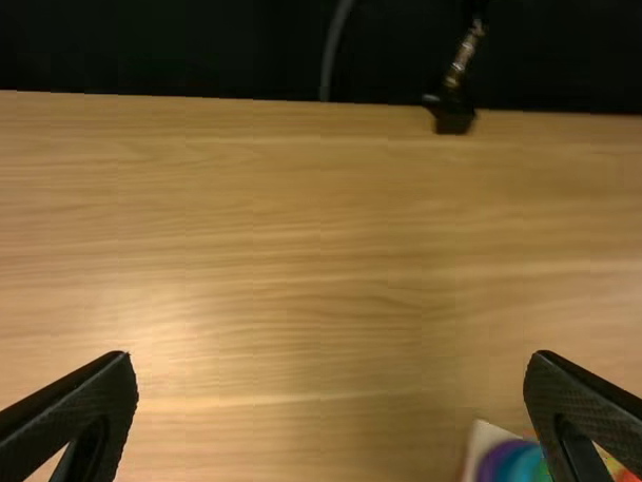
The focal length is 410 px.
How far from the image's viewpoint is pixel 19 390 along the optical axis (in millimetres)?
322

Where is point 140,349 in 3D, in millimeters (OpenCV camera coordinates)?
(-152, 92, 349)

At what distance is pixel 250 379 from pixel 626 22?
0.67 m

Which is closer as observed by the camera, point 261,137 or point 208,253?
point 208,253

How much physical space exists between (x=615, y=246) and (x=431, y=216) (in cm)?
21.6

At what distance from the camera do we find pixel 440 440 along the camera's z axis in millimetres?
340

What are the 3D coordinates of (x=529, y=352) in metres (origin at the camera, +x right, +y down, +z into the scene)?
(0.197, 0.106, 0.387)

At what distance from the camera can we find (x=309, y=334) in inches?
14.62

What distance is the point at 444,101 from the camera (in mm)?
503

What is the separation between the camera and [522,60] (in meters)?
0.61

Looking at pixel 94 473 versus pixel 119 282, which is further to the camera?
pixel 119 282

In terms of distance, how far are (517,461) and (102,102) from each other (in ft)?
1.76

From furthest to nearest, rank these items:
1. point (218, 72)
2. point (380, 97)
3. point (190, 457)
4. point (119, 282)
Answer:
1. point (380, 97)
2. point (218, 72)
3. point (119, 282)
4. point (190, 457)

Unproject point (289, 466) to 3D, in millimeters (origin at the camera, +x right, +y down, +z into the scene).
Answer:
(-24, 174, 318)

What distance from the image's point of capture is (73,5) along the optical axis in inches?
17.03

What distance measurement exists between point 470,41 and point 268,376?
420 mm

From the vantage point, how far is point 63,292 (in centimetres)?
36.4

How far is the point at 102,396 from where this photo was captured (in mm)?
71

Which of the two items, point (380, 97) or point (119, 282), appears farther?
point (380, 97)

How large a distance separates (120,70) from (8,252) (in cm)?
25.1

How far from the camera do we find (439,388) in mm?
361

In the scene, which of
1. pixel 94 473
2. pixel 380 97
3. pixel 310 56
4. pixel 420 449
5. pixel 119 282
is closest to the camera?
pixel 94 473

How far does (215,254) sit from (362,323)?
15.4 centimetres
